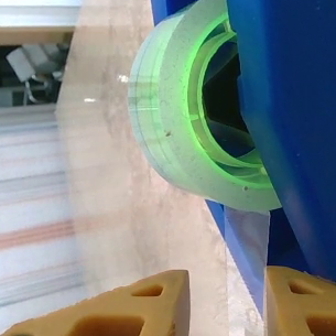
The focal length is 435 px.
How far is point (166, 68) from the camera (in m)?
0.075
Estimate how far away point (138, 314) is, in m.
0.072
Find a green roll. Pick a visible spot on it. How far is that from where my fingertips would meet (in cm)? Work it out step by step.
Where the fingertips would meet: at (229, 287), depth ≈ 9.4 cm
Green roll: at (191, 106), depth ≈ 7.8 cm
Ahead = object depth − fingertip depth = 7.8 − 9.4 = -1.6 cm
Right of the fingertips ≈ -0.7 cm
Down from the fingertips ≈ -3.8 cm
Total distance = √(ahead² + right² + down²) = √((-1.6)² + (-0.7)² + (-3.8)²) = 4.2 cm
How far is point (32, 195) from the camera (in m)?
0.895
